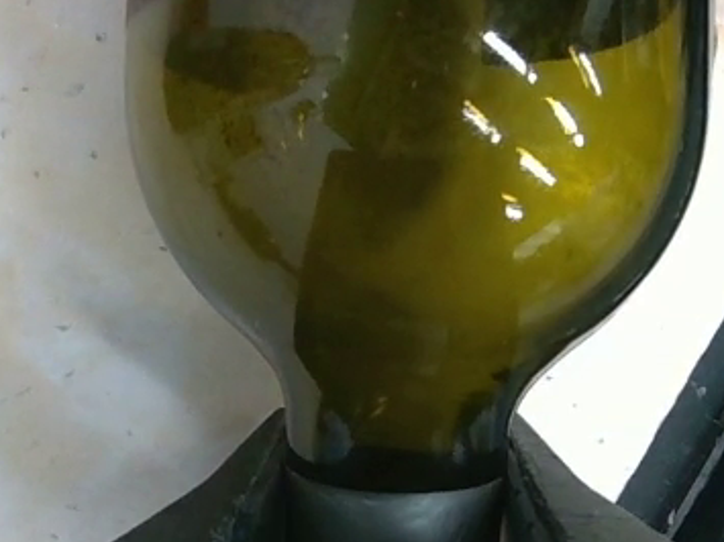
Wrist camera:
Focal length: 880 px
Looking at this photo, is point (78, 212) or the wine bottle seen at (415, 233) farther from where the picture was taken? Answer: Probably point (78, 212).
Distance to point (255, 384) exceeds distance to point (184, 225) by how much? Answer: Point (255, 384) sits 4.9 cm further back.
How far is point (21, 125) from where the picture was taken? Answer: Depth: 14.8 cm.
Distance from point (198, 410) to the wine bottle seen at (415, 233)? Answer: My estimate is 7.2 cm.
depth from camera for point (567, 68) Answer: Around 9.2 cm.
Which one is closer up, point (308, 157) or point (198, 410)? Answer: Going with point (308, 157).
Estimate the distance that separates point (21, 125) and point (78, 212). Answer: I'd say 1.7 cm.
